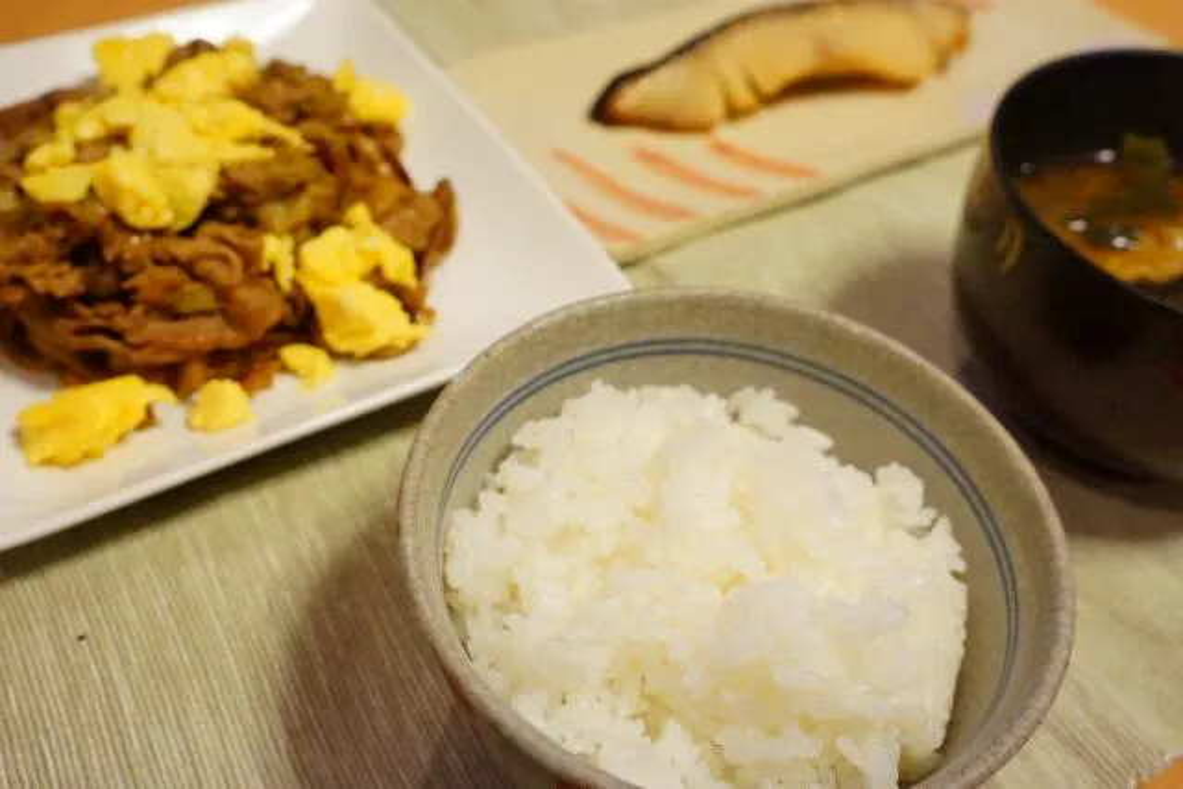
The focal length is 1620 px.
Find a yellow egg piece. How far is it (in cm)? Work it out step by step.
Pixel: (85, 420)
Opposite edges: (21, 446), (167, 388)
Size in the image = √((167 − 21)² + (446 − 388)²) = 157 px
Actual size ≈ 3.7 cm
Distance from the camera = focal length × actual size ÷ size in the image = 1620 × 3.7 ÷ 157 = 38.2 cm
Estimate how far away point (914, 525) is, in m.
0.34
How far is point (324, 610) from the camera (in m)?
0.37
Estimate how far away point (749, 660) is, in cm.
31.4
